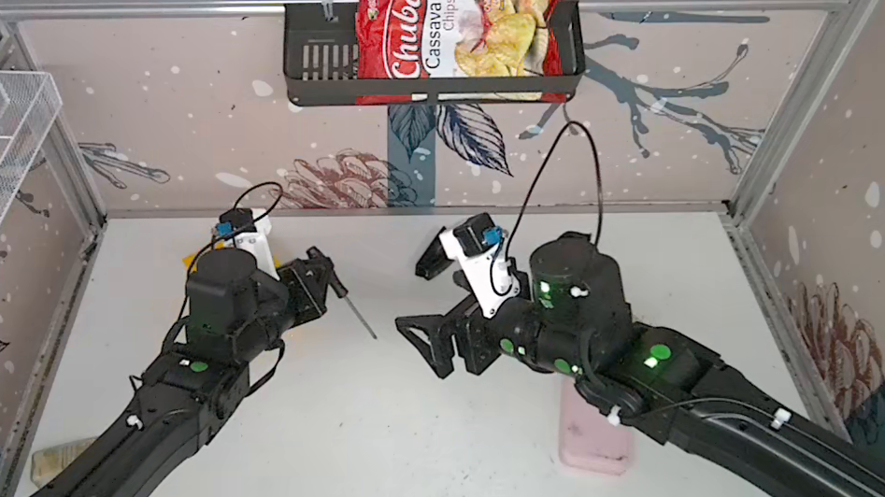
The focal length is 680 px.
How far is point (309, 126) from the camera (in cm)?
115.4
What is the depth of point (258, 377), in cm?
71.1
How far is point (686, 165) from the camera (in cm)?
121.1
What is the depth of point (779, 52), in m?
1.04
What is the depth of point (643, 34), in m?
1.02
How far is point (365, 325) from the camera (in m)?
0.86
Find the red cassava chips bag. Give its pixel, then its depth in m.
(464, 22), 0.885 m
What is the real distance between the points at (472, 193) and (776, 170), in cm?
52.2
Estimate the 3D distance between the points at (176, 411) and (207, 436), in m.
0.05
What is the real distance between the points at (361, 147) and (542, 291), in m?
0.69
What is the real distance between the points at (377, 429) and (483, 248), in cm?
43.4
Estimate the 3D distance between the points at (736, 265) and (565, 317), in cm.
75.7
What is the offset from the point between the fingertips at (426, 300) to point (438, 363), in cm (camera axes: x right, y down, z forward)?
0.6, 5.7, -8.5
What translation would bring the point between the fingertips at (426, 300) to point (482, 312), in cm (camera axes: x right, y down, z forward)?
4.7, 0.7, -9.6
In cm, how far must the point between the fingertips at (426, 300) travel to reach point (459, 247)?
11.5
